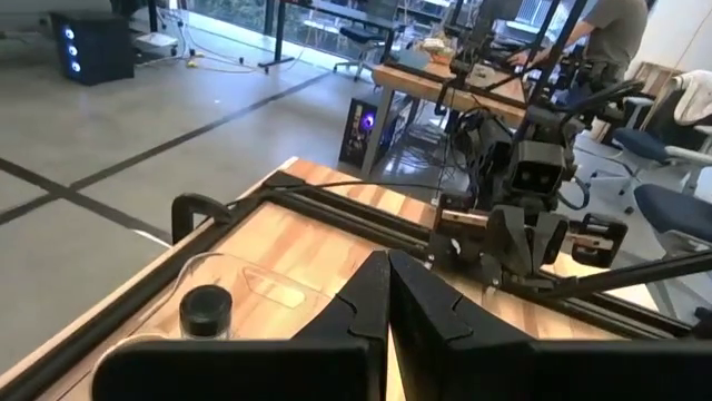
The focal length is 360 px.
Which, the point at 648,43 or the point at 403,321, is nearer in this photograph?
the point at 403,321

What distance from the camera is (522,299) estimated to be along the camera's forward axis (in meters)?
0.582

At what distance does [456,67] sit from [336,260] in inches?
54.59

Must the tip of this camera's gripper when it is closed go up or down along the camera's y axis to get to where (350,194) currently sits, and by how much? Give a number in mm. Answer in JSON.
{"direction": "up", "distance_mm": 39}

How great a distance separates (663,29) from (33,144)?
194.52 inches

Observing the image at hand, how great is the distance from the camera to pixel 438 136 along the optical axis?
9.948 ft

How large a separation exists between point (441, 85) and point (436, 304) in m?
1.792

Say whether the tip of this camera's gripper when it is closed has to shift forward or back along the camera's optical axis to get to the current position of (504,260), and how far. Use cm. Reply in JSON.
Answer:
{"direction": "forward", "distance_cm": 25.6}

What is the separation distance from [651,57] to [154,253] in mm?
4317

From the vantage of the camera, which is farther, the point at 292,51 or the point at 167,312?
the point at 292,51

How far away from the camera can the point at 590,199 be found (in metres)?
2.873

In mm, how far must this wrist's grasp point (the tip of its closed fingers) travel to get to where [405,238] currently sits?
524

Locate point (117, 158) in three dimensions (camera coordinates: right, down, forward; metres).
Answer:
(-1.467, -0.277, 2.172)

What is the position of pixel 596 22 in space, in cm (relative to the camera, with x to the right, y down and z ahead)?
(143.4, -109.0, 214.1)

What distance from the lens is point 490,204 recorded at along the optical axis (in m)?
0.494

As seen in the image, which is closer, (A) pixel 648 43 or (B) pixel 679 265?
(B) pixel 679 265

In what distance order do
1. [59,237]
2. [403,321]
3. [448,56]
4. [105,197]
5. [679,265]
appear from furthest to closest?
[448,56] > [105,197] > [59,237] > [679,265] > [403,321]

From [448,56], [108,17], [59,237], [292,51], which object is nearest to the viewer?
[59,237]

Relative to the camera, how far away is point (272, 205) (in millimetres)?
650

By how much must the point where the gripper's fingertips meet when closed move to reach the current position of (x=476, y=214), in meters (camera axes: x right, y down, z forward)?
(0.123, -0.008, 0.294)

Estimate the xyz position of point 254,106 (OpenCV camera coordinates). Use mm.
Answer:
(-947, -889, 3268)

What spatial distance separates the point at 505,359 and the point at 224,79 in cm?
410.5

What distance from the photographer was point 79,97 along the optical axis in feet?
8.926

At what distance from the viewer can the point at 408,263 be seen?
0.095m

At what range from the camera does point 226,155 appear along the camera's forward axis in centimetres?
246.9

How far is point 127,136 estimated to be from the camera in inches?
94.67

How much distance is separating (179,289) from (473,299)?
42.1 cm
